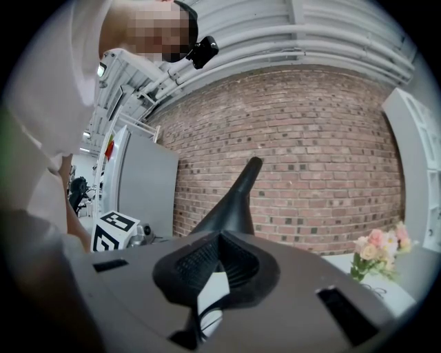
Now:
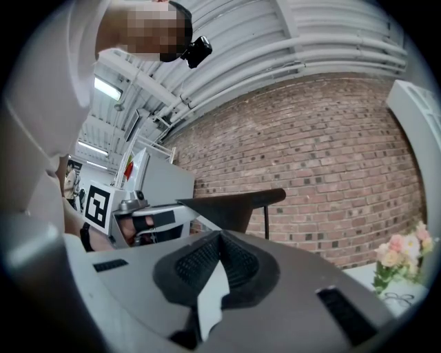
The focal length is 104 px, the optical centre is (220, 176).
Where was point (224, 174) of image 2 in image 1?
[209, 154]
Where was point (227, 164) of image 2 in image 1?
[212, 144]
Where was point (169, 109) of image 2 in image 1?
[155, 84]
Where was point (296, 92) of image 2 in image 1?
[291, 79]
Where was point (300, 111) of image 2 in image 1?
[292, 97]
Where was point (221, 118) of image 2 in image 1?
[210, 97]
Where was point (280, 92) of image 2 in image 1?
[274, 75]
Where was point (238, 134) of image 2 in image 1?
[225, 114]
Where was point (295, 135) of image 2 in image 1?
[285, 120]
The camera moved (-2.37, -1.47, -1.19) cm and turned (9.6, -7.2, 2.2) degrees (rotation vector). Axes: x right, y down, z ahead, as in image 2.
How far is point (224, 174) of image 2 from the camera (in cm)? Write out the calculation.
Match in image 1: (209, 154)
Lens distortion: small
With the camera's turn undone = (209, 154) rotated by (-9.6, 7.2, -2.2) degrees = (222, 172)
Shift in x = 222 - 224 = -2 px, too small to triangulate
Depth by eye ≈ 94.4 cm
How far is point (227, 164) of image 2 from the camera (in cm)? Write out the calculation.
Match in image 1: (212, 144)
Lens distortion: small
With the camera's turn undone = (212, 144) rotated by (-9.6, 7.2, -2.2) degrees = (224, 162)
Shift in x = 224 - 227 = -3 px, too small to triangulate
Depth by eye ≈ 96.4 cm
